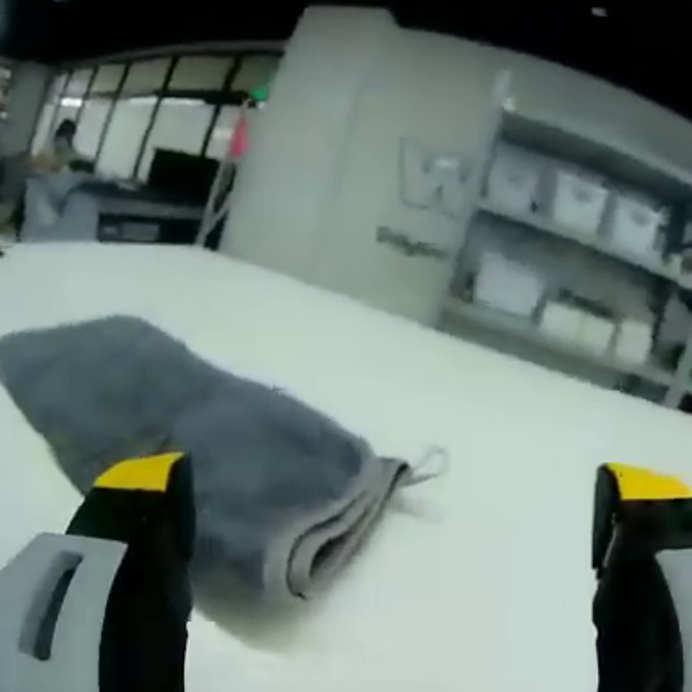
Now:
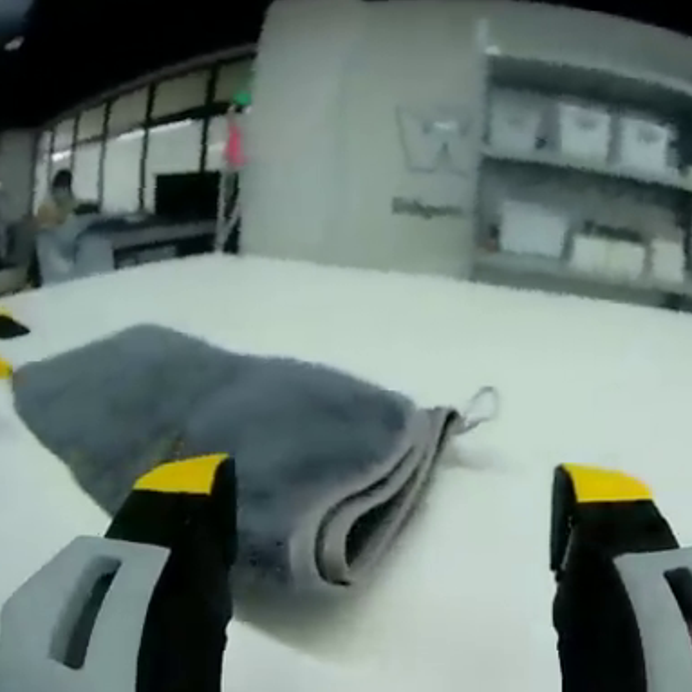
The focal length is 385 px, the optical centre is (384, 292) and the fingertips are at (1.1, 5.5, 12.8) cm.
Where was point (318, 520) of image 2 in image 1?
[291, 542]
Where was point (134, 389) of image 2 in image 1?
[121, 381]
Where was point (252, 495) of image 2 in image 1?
[223, 506]
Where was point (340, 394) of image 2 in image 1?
[309, 428]
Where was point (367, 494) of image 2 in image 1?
[327, 526]
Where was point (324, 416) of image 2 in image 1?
[291, 446]
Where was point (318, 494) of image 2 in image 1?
[290, 519]
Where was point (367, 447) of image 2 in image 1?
[327, 483]
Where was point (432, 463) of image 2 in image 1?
[381, 507]
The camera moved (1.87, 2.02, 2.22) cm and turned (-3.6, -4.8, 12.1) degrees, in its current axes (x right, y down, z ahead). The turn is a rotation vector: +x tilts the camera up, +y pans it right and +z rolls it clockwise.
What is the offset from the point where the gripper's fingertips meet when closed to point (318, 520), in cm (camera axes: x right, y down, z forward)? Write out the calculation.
Match in image 1: (291, 542)
Lens distortion: large, but it has little effect on this depth
With the camera's turn undone = (291, 542) rotated by (3.6, 4.8, -12.1) degrees = (376, 516)
Shift in x = 376 - 318 = 58 px
Pixels from centre = 376 - 384 = -8 px
Depth = (focal length * move right - pixels from centre * move ahead) / shift = (385 * 1.87 - (-8) * 2.22) / 58 = (719.95 - (-17.76)) / 58 = 737.71 / 58 = 12.7 cm
Right of the camera ≈ -2.5 cm
Down from the camera ≈ 8.7 cm
Offset = (right, down, depth) - fingertips = (-2.5, 8.7, 12.7) - (1.1, 5.5, 12.8) = (-3.6, 3.2, -0.1) cm
Between the fingers? no
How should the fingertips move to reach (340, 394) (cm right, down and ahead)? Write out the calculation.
Match in image 1: (309, 428)
Lens distortion: small
With the camera's turn undone = (309, 428) rotated by (3.6, 4.8, -12.1) degrees = (370, 409)
Shift in x = 370 - 340 = 30 px
Pixels from centre = 370 - 384 = -14 px
Depth = (focal length * move right - pixels from centre * move ahead) / shift = (385 * 1.87 - (-14) * 2.22) / 30 = (719.95 - (-31.08)) / 30 = 751.03 / 30 = 25.0 cm
Right of the camera ≈ -2.9 cm
Down from the camera ≈ 6.9 cm
Offset = (right, down, depth) - fingertips = (-2.9, 6.9, 25.0) - (1.1, 5.5, 12.8) = (-4.0, 1.4, 12.2) cm
Between the fingers? no
